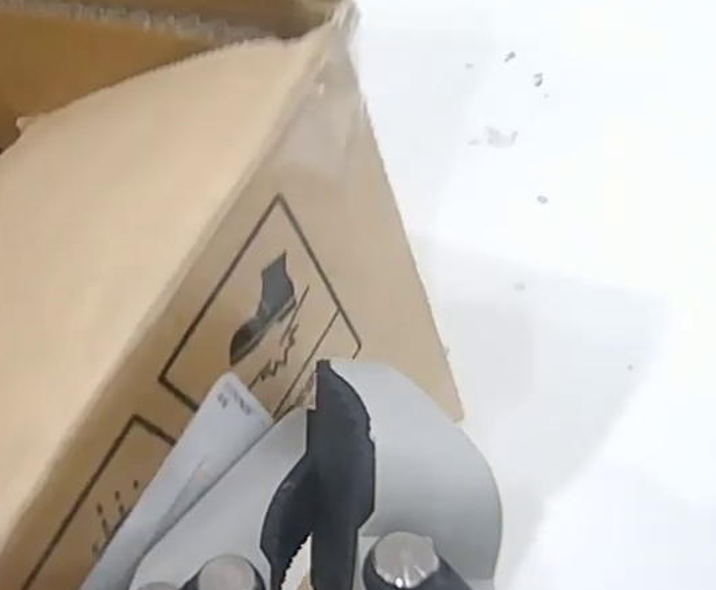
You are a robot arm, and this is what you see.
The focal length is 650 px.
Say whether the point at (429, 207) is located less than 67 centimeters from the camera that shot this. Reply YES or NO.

YES

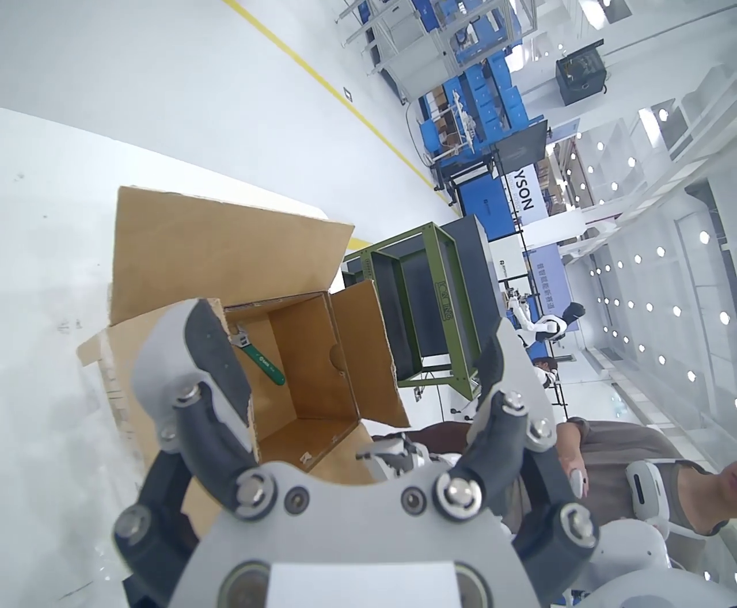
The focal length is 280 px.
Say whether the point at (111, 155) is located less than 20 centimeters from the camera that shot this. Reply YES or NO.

NO

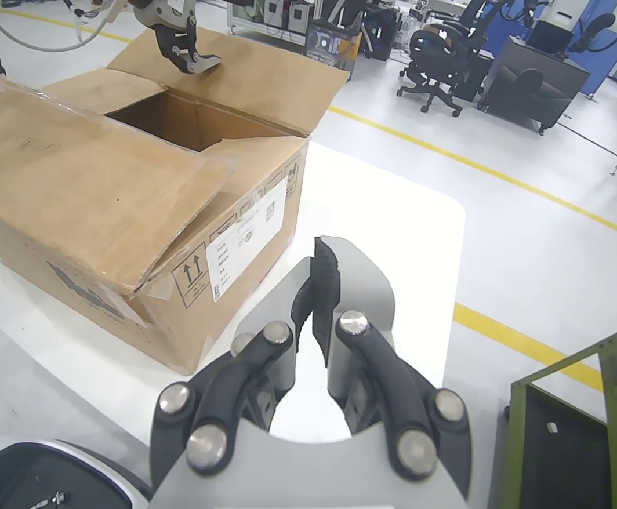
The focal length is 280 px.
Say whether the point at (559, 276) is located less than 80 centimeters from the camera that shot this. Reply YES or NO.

NO

